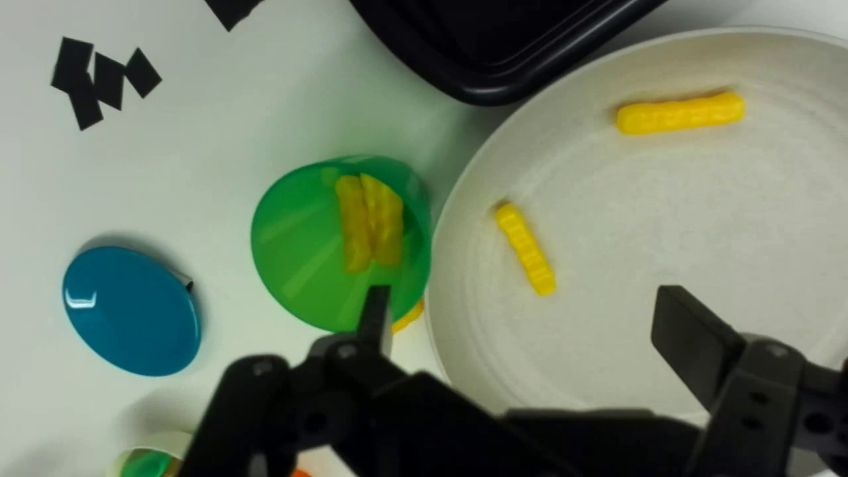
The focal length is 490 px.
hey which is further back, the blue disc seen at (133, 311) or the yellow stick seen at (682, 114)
The blue disc is deeper.

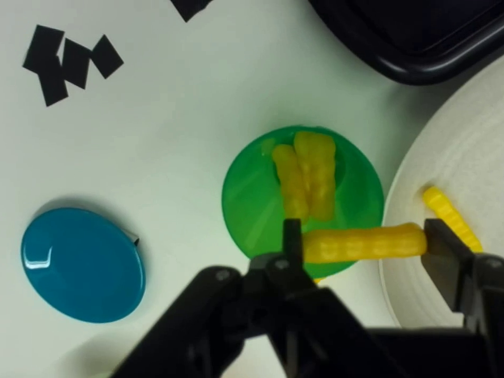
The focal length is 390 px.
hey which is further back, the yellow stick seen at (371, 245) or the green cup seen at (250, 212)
The green cup is deeper.

